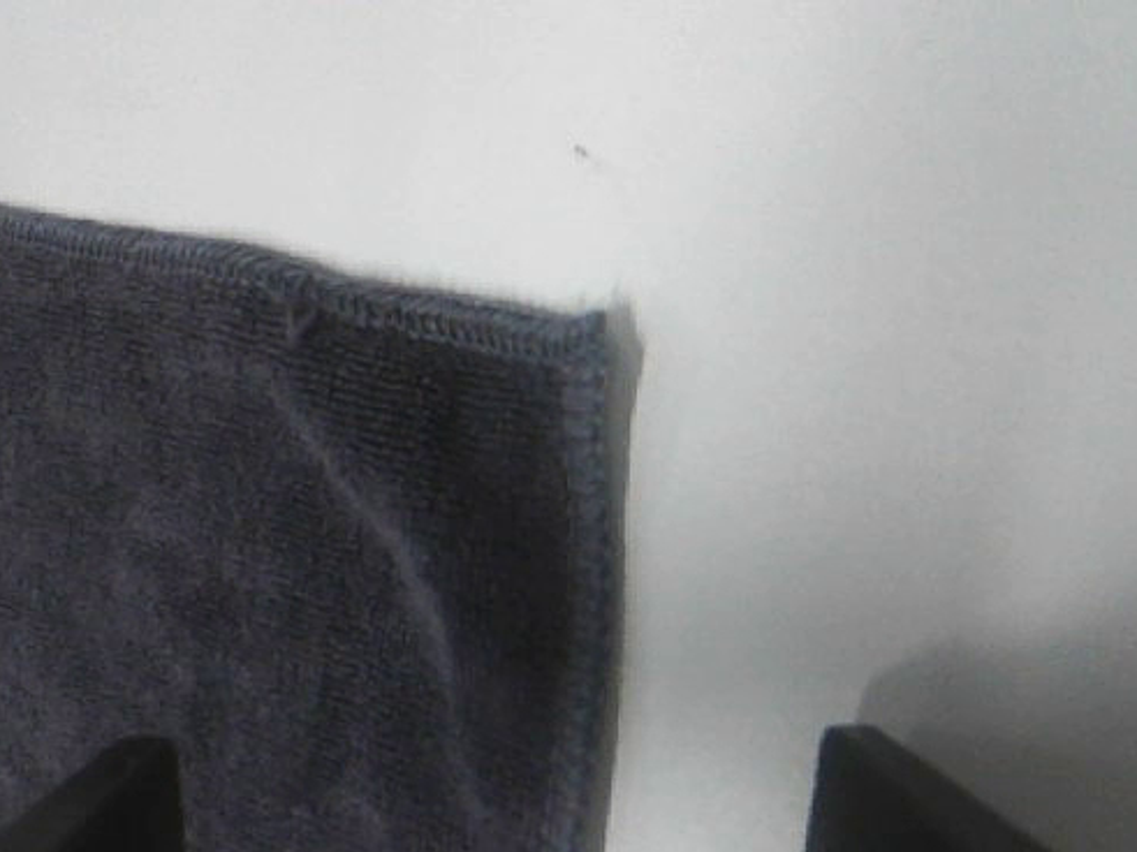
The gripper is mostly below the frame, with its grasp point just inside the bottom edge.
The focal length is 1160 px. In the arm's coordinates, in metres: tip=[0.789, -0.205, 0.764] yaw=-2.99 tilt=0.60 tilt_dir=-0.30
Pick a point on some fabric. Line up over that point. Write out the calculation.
Fabric: pixel (364, 524)
Where the gripper would land: (600, 749)
Error right in the picture ≈ -0.038 m
Error up in the picture ≈ 0.025 m
Picture right, in the arm's axes = (cos(yaw), sin(yaw)) = (cos(-2.99), sin(-2.99)) = (-0.989, -0.151)
Picture up, in the arm's axes = (-sin(yaw), cos(yaw)) = (0.151, -0.989)
Move = error right × picture right + error up × picture up = -0.038 × (-0.989, -0.151) + 0.025 × (0.151, -0.989) = (0.041, -0.019) m
New position = tip + move = (0.789, -0.205) + (0.041, -0.019) = (0.830, -0.224) m
Length of the move = √(0.041² + (-0.019)²) = 0.045 m
Lined up before the move (within 0.02 m)? 0.045 ≥ 0.02, so no
